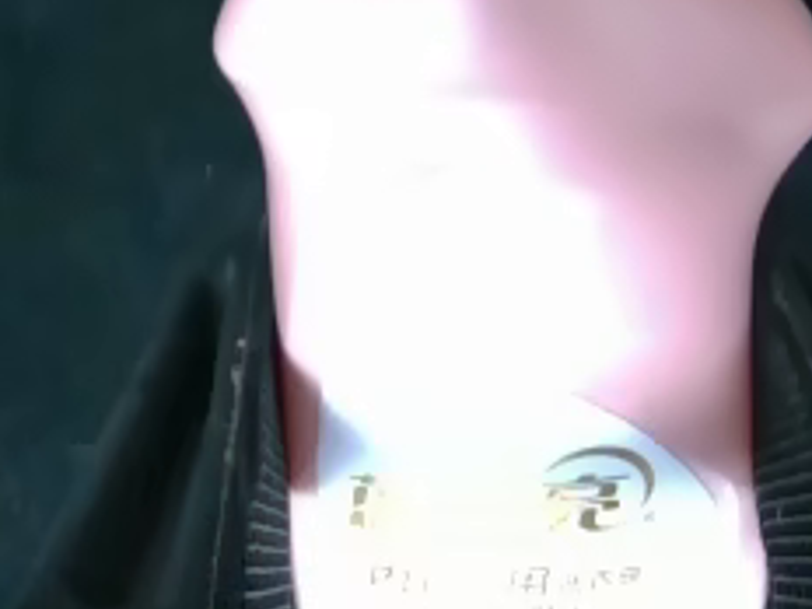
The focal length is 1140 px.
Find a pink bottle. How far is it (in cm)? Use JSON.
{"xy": [526, 64], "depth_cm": 8.1}
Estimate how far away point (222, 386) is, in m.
0.094
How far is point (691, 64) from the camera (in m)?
0.084
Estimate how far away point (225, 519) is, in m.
0.084
